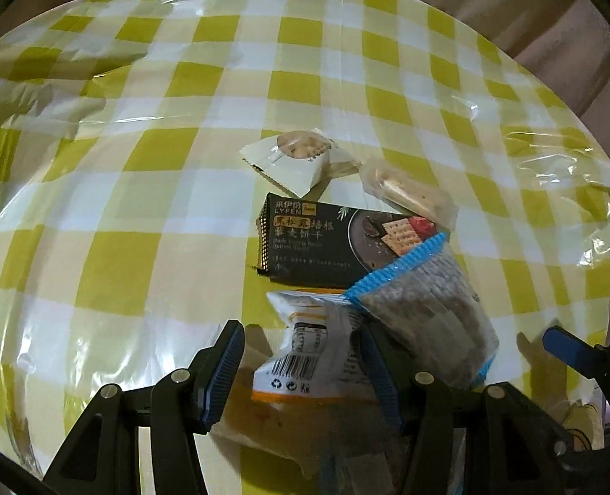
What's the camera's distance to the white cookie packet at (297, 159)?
In camera coordinates, the white cookie packet at (297, 159) has a depth of 17.2 cm.
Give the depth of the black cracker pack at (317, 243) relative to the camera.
From where the picture was taken, the black cracker pack at (317, 243) is about 14.7 cm away.
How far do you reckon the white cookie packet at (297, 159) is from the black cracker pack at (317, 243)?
The white cookie packet at (297, 159) and the black cracker pack at (317, 243) are 6.5 cm apart.
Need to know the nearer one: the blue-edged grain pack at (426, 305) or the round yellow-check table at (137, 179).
Comparing how far the blue-edged grain pack at (426, 305) and the round yellow-check table at (137, 179) are from the camera, the nearer is the blue-edged grain pack.
